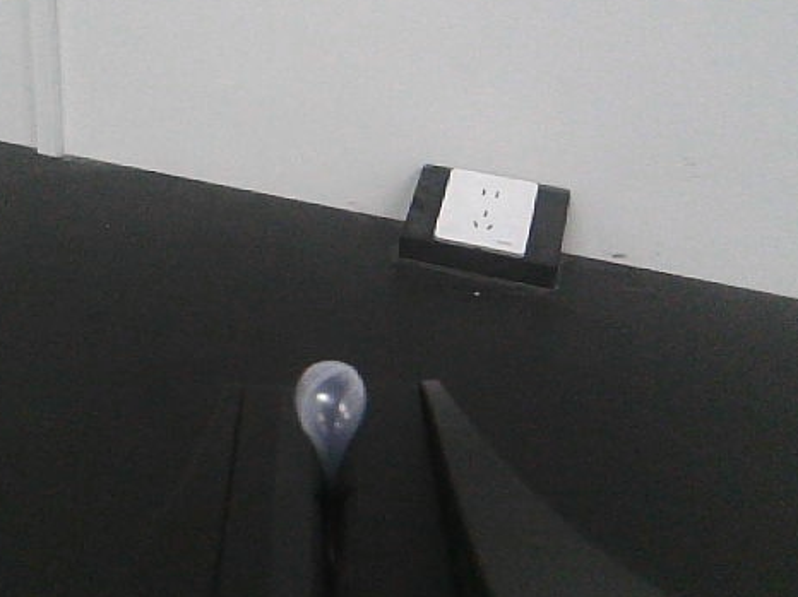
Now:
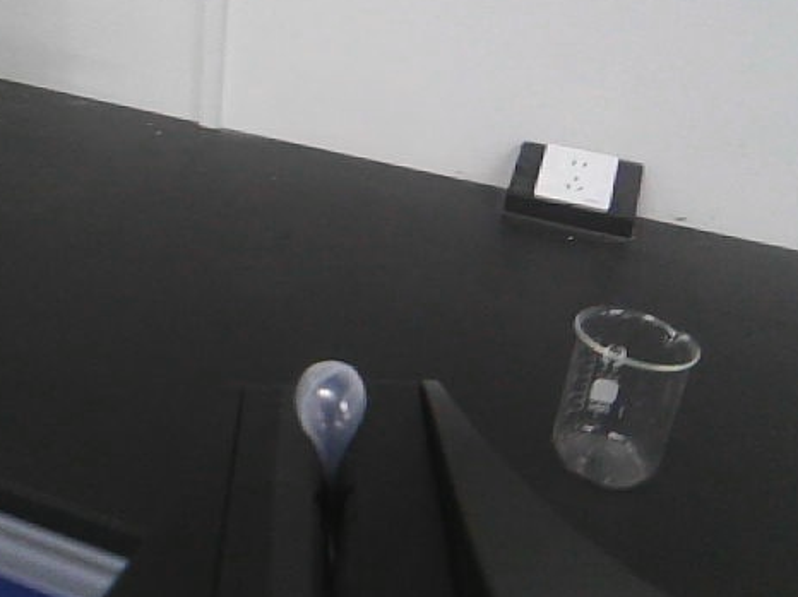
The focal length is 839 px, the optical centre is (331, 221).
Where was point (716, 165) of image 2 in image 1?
[659, 189]
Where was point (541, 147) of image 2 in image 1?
[445, 173]
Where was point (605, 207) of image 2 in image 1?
[520, 251]
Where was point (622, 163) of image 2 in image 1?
[543, 191]
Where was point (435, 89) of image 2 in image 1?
[315, 102]
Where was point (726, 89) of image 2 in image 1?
[668, 96]
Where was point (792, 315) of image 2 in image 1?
[754, 398]
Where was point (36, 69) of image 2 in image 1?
out of view
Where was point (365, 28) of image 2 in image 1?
[224, 28]
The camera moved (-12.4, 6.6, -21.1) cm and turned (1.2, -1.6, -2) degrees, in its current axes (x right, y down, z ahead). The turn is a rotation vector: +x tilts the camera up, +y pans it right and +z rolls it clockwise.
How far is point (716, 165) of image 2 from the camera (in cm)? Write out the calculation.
In image 1: (659, 189)
Lens distortion: small
With the camera's turn undone = (659, 189) rotated by (-1.2, 1.6, 2) degrees = (687, 218)
Shift in y = 218 - 165 = 53 px
Pixels from centre = 218 - 221 = -3 px
Depth = (focal length * move down - pixels from centre * move ahead) / shift = (839 * 6.6 - (-3) * (-21.1)) / 53 = (5537.4 - 63.3) / 53 = 5474.1 / 53 = 103.3 cm
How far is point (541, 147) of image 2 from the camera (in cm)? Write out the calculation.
In image 1: (445, 173)
Lens distortion: small
With the camera's turn undone = (445, 173) rotated by (-1.2, 1.6, 2) degrees = (470, 195)
Shift in x = 470 - 541 = -71 px
Pixels from centre = 470 - 331 = 139 px
Depth = (focal length * move right - pixels from centre * move ahead) / shift = (839 * (-12.4) - 139 * (-21.1)) / (-71) = (-10403.6 - (-2932.9)) / (-71) = -7470.7 / (-71) = 105.2 cm
